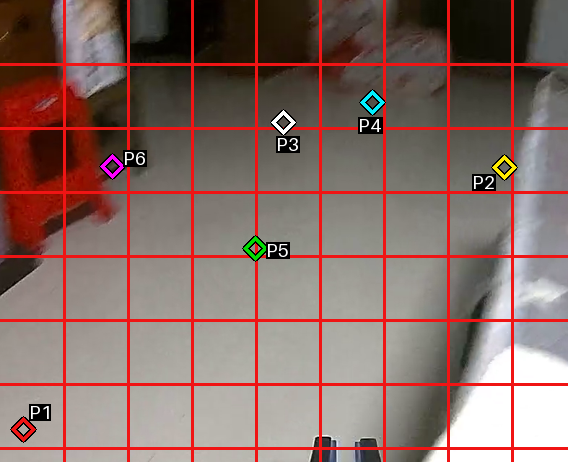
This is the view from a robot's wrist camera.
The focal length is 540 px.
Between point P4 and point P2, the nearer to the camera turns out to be point P2.
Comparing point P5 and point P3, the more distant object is point P3.
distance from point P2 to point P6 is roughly 173 cm
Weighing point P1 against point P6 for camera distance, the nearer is point P1.
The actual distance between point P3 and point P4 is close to 68 cm.
